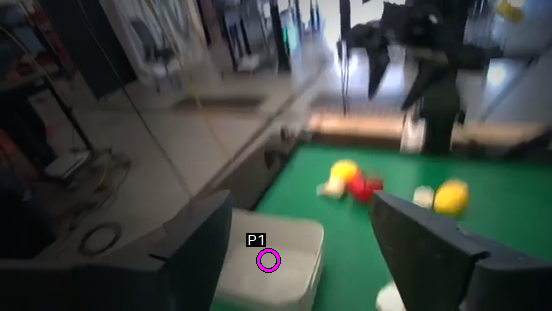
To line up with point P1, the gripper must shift left.
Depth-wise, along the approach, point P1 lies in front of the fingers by 32.7 cm.
